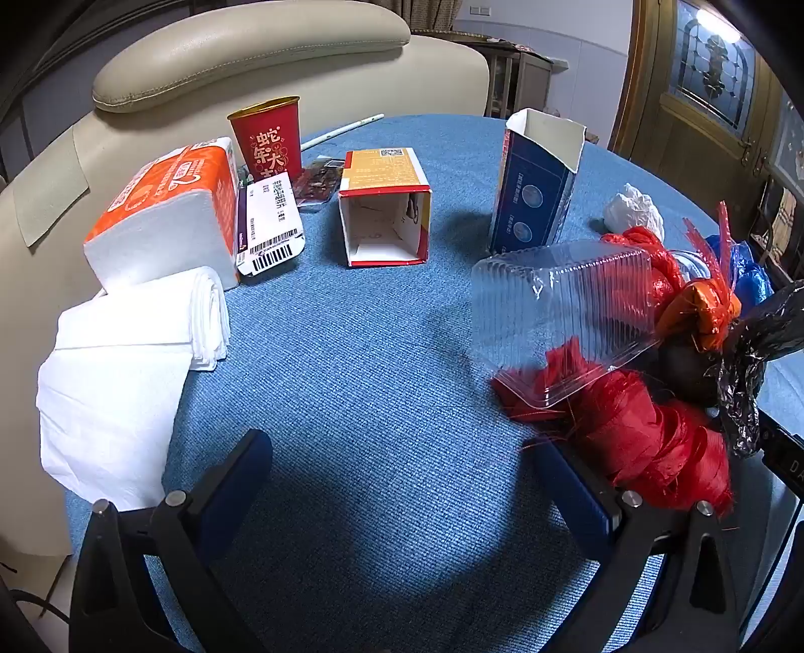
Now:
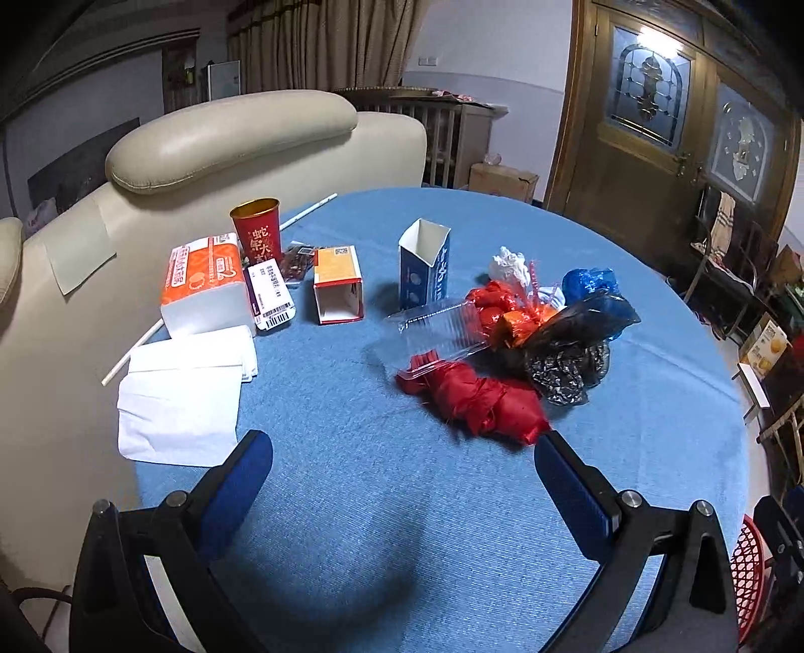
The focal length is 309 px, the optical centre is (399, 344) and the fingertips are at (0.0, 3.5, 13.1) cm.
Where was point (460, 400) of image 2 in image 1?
[633, 461]
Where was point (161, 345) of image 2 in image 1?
[92, 305]
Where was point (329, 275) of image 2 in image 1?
[368, 180]
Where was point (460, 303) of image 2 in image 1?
[621, 253]
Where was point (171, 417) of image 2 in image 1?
[84, 434]
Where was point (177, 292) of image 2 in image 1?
[109, 219]
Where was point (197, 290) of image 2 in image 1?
[133, 211]
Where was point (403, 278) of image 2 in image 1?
[505, 195]
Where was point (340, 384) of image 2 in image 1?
[377, 390]
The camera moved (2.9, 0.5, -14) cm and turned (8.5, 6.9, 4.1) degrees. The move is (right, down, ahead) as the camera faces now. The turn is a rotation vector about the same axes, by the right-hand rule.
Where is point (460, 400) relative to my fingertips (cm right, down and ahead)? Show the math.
In image 1: (633, 461)
Lens distortion: too large to triangulate
Estimated depth ≈ 22.2 cm
Right of the camera = (x - centre x) × depth / focal length = (460 - 399) × 22.2 / 309 = 4.4 cm
Down from the camera = (y - centre y) × depth / focal length = (400 - 344) × 22.2 / 309 = 4.0 cm
From the fingertips = (right, down, depth) - fingertips = (4.4, 4.0, 22.2) - (0.0, 3.5, 13.1) = (4.4, 0.5, 9.1) cm
Between the fingers? no
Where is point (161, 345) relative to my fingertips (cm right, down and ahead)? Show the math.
In image 1: (92, 305)
Lens distortion: too large to triangulate
Estimated depth ≈ 23.1 cm
Right of the camera ≈ -22.8 cm
Down from the camera ≈ 0.1 cm
From the fingertips = (right, down, depth) - fingertips = (-22.8, 0.1, 23.1) - (0.0, 3.5, 13.1) = (-22.8, -3.4, 10.0) cm
Between the fingers? no
